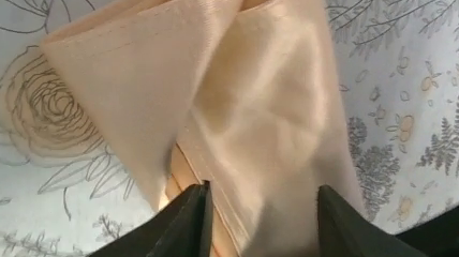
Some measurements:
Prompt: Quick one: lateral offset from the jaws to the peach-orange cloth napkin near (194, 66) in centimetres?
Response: 1.9 centimeters left, approximately.

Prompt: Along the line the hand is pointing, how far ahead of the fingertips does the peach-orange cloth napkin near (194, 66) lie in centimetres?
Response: The peach-orange cloth napkin near (194, 66) is 1.6 centimeters ahead.

